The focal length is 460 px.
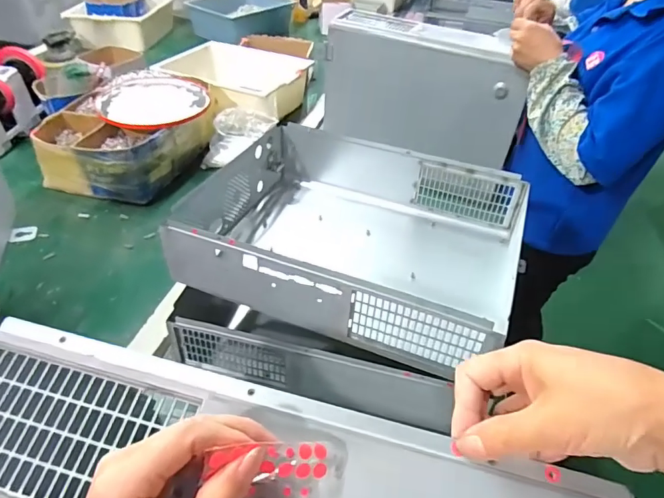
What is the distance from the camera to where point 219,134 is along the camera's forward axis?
1076mm

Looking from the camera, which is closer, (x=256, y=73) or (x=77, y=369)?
(x=77, y=369)

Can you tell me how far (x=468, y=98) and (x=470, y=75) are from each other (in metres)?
0.05

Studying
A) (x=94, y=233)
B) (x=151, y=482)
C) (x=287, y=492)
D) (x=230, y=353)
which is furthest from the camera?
(x=94, y=233)

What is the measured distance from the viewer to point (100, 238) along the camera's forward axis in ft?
2.79

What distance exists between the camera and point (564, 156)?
0.76 meters

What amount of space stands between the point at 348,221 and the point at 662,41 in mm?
517

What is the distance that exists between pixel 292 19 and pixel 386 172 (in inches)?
47.53

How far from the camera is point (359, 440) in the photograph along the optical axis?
0.26 metres

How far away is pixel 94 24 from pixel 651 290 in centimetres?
217.9

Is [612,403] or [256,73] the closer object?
[612,403]

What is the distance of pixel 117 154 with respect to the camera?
0.87 metres

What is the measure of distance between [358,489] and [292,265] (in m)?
0.29

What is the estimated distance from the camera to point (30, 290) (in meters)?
0.74

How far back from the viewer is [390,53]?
3.631 ft

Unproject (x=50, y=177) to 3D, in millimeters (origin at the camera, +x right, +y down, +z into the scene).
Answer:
(-574, -145, 935)

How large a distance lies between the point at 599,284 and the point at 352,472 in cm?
200.9

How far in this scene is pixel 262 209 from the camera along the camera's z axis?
30.05 inches

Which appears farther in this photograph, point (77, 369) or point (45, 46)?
point (45, 46)

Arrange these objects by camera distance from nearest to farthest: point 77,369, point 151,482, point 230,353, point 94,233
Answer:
point 151,482, point 77,369, point 230,353, point 94,233

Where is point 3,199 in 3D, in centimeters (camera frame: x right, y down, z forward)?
(-41.9, -6.4, 58.6)

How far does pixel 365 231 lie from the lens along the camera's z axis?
731mm

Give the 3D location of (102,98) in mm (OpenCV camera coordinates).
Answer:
(-499, -327, 999)
